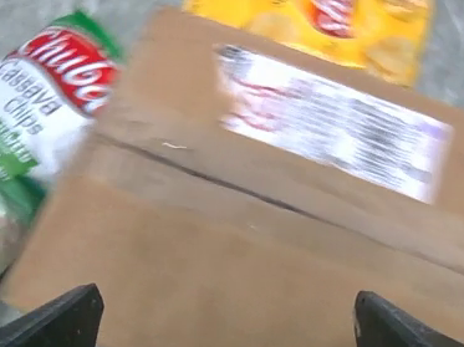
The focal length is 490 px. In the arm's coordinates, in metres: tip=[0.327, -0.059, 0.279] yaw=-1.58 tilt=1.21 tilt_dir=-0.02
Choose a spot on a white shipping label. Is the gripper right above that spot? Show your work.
White shipping label: at (291, 108)
Going straight down, the gripper lands at: (224, 334)
Offset right in the picture ≈ 0.031 m
Offset up in the picture ≈ 0.119 m
Picture right, in the arm's axes = (cos(yaw), sin(yaw)) = (cos(-1.58), sin(-1.58)) = (-0.009, -1.000)
Picture up, in the arm's axes = (-sin(yaw), cos(yaw)) = (1.000, -0.009)
Move = offset right * picture right + offset up * picture up = 0.031 * (-0.009, -1.000) + 0.119 * (1.000, -0.009) = (0.119, -0.032) m
Goal = tip + move = (0.327, -0.059) + (0.119, -0.032) = (0.446, -0.091) m
Distance to move = sqrt(0.119^2 + (-0.032)^2) = 0.123 m
Lined up (within 0.02 m)? 0.123 >= 0.02, so no
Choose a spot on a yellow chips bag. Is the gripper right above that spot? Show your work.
Yellow chips bag: at (355, 11)
Going straight down, the gripper lands at: (224, 334)
Offset right in the picture ≈ 0.120 m
Offset up in the picture ≈ 0.343 m
Picture right, in the arm's axes = (cos(yaw), sin(yaw)) = (cos(-1.58), sin(-1.58)) = (-0.009, -1.000)
Picture up, in the arm's axes = (-sin(yaw), cos(yaw)) = (1.000, -0.009)
Move = offset right * picture right + offset up * picture up = 0.120 * (-0.009, -1.000) + 0.343 * (1.000, -0.009) = (0.342, -0.123) m
Goal = tip + move = (0.327, -0.059) + (0.342, -0.123) = (0.669, -0.182) m
Distance to move = sqrt(0.342^2 + (-0.123)^2) = 0.363 m
Lined up (within 0.02 m)? 0.363 >= 0.02, so no
